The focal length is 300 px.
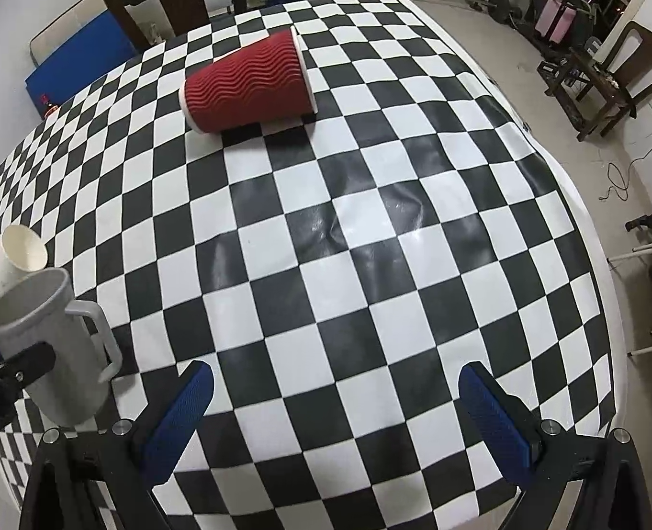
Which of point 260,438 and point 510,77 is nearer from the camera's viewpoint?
point 260,438

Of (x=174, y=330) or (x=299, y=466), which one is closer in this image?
(x=299, y=466)

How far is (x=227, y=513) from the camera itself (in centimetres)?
16.1

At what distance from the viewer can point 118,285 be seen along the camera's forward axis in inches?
8.42

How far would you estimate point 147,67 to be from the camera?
299 millimetres

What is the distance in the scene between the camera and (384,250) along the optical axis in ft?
0.705

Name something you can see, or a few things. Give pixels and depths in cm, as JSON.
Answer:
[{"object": "red ribbed paper cup", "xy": [246, 83], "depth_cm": 19.2}, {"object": "checkered tablecloth", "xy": [362, 251], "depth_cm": 21.5}]

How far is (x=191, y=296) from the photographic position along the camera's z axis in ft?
0.687

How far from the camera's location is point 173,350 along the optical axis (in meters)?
0.198

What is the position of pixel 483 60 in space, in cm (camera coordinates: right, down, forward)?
(92.6, -125.4, 127.2)

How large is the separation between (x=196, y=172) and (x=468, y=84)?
0.306m

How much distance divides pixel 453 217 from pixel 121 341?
29.5cm

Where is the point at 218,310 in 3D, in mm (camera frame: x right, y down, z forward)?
(-80, 32, 206)

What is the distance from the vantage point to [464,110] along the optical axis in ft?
0.835

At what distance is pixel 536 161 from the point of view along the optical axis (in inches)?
8.96

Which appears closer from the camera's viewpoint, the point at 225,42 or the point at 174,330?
the point at 174,330

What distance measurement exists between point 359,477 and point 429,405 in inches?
2.88

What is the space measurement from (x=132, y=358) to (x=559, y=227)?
0.400 meters
